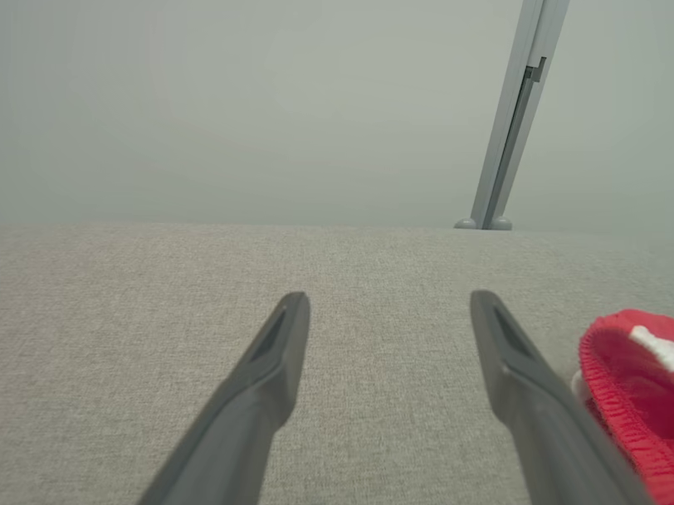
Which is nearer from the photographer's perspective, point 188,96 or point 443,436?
point 443,436

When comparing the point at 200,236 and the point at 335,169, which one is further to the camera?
the point at 335,169

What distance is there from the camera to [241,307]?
0.865 feet

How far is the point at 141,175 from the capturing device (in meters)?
0.631

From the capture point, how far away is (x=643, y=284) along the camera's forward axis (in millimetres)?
304

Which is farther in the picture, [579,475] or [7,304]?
[7,304]

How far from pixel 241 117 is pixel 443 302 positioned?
441 mm

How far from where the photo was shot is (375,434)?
18.3cm

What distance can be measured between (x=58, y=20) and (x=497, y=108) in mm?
576

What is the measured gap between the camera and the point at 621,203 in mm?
693

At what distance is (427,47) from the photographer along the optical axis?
0.556 m

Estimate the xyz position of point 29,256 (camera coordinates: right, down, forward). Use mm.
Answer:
(-218, 4, 319)

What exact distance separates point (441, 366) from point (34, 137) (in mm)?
630

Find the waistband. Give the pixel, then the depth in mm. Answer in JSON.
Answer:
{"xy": [665, 422], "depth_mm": 142}

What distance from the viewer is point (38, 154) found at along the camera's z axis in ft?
1.996

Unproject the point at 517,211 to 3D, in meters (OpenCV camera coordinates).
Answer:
(0.325, -0.075, 0.703)

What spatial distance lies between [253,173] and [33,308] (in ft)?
1.338

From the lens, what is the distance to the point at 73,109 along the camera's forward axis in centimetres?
58.2
